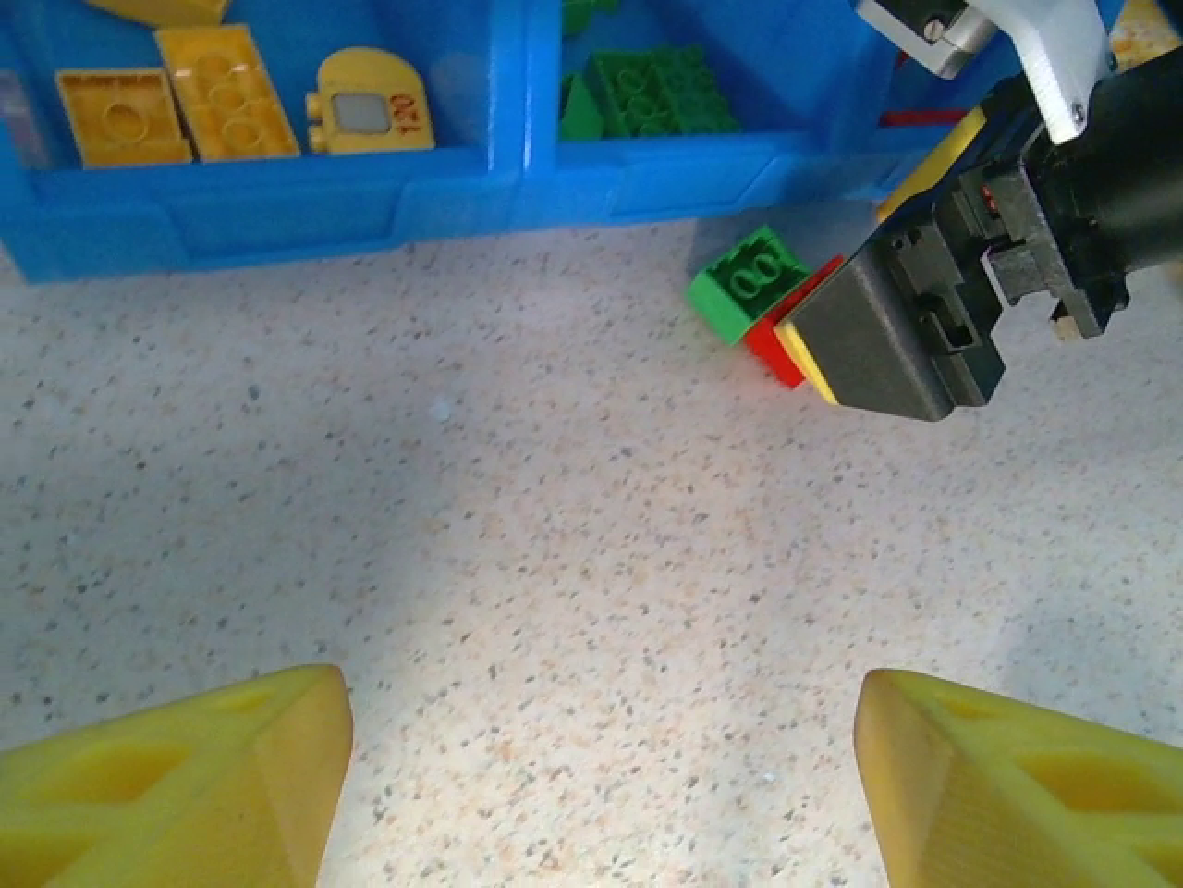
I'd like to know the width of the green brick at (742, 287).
3.1 centimetres
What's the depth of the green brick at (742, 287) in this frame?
31.3 centimetres
